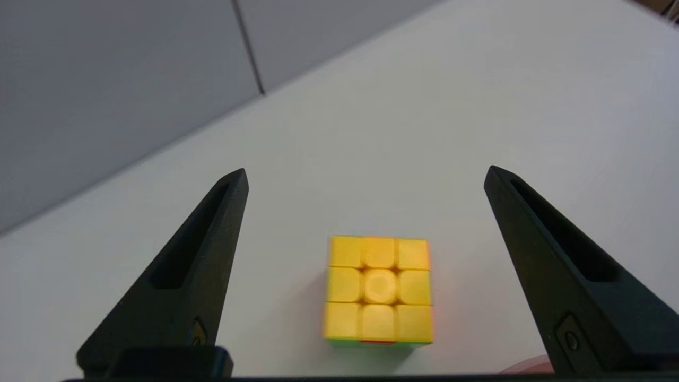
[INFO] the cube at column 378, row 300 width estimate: 5 centimeters
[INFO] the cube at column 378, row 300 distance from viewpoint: 18 centimeters
